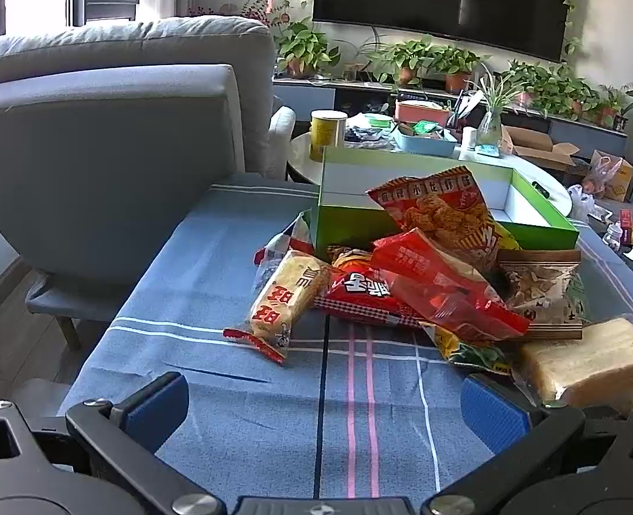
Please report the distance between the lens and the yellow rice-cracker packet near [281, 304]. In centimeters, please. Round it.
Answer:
About 29 cm.
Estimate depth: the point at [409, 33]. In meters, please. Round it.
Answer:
About 2.07 m.
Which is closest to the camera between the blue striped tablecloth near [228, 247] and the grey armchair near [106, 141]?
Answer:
The blue striped tablecloth.
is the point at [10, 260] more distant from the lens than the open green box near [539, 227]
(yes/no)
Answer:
Yes.
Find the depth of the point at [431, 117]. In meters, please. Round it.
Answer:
About 1.15 m.
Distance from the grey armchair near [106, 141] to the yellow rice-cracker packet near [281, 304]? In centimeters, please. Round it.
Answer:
About 35 cm.
